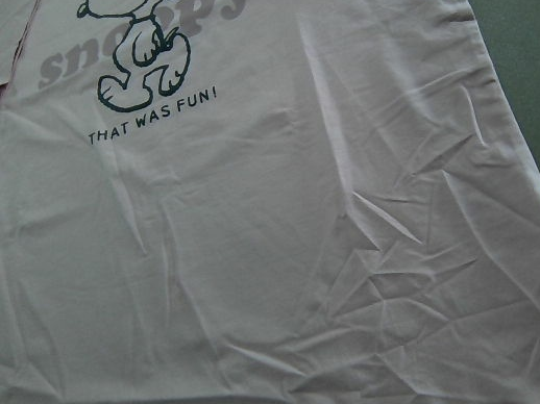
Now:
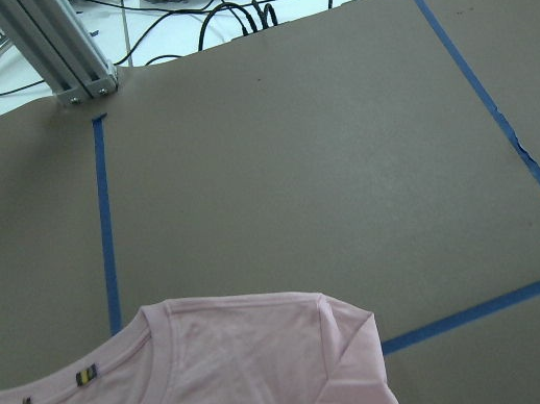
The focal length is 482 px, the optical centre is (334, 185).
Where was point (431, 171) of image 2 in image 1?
out of view
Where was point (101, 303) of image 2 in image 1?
out of view
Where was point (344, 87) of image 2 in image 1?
out of view
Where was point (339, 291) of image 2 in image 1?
out of view
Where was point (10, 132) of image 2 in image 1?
out of view
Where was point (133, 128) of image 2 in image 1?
out of view
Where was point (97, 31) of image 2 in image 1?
out of view
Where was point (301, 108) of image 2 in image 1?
out of view
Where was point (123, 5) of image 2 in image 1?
out of view
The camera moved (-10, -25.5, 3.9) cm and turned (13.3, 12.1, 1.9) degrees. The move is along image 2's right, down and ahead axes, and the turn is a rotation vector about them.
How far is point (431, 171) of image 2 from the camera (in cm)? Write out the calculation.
Same point in image 1: out of view, so can't triangulate
Depth ≈ 45.7 cm
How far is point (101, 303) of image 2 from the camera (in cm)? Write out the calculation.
Same point in image 1: out of view, so can't triangulate
Depth ≈ 42.1 cm
